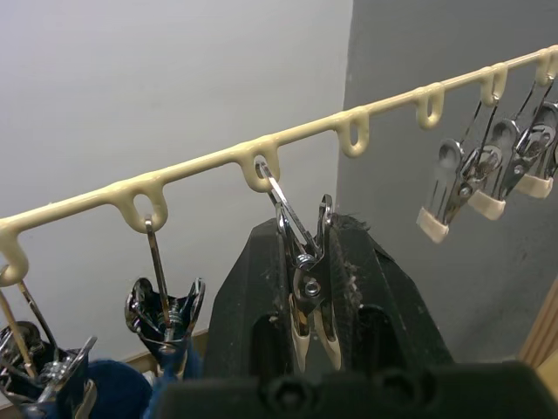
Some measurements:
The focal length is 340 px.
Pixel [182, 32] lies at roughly 68.4 cm from the camera.
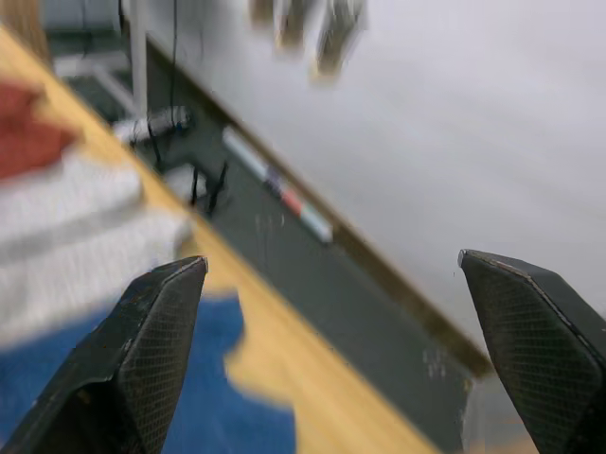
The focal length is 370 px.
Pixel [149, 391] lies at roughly 6.7 cm from the camera.
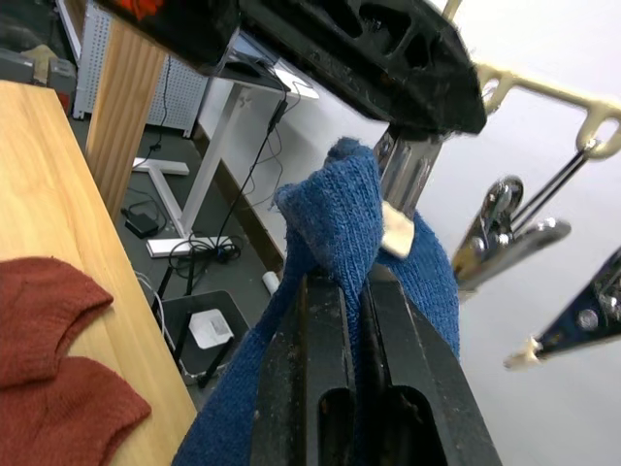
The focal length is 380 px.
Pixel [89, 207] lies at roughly 34.0 cm from the camera.
